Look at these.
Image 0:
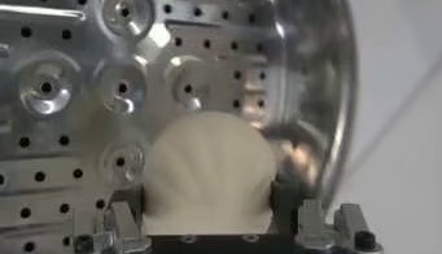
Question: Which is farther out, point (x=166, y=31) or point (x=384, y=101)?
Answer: point (x=384, y=101)

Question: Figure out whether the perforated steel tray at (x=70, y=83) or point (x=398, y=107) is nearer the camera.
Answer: the perforated steel tray at (x=70, y=83)

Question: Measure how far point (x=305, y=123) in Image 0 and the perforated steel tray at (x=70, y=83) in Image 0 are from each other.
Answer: 18 cm

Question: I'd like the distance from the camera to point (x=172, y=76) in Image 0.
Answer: 31 cm

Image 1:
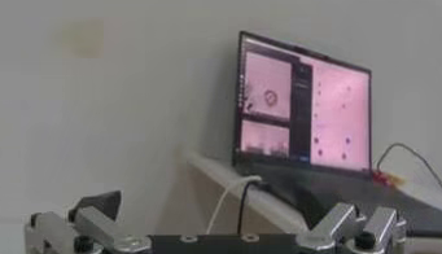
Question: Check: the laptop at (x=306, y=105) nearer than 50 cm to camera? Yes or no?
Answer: no

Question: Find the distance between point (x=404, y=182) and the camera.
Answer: 105 cm

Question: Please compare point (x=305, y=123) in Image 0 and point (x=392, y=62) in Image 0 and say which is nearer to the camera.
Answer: point (x=305, y=123) in Image 0

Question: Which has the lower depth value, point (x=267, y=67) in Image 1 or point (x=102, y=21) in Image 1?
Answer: point (x=102, y=21) in Image 1

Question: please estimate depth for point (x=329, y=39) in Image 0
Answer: 31 cm

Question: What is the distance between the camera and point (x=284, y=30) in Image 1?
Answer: 91 cm

